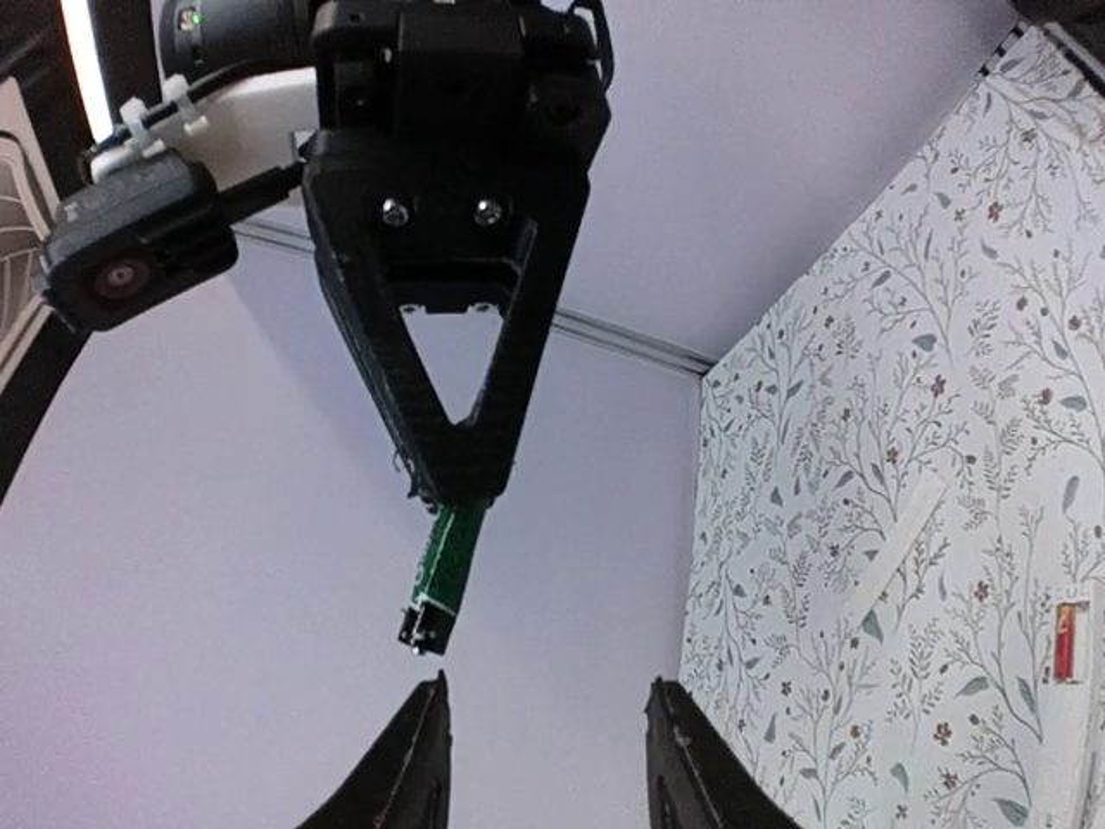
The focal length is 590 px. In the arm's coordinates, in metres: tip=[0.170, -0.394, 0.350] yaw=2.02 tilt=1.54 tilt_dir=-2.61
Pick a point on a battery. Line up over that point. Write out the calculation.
Battery: at (441, 579)
Going straight down, the gripper lands: right of the picture
Gap right in the picture ≈ -0.003 m
Gap up in the picture ≈ 0.025 m
Picture right, in the arm's axes = (cos(yaw), sin(yaw)) = (cos(2.02), sin(2.02)) = (-0.434, 0.901)
Picture up, in the arm's axes = (-sin(yaw), cos(yaw)) = (-0.901, -0.434)
Move = gap right × picture right + gap up × picture up = -0.003 × (-0.434, 0.901) + 0.025 × (-0.901, -0.434) = (-0.021, -0.014) m
Target = tip + move = (0.170, -0.394) + (-0.021, -0.014) = (0.149, -0.408) m
Length of the move = √((-0.021)² + (-0.014)²) = 0.025 m
Lined up before moving (within 0.02 m)? 0.025 ≥ 0.02, so no
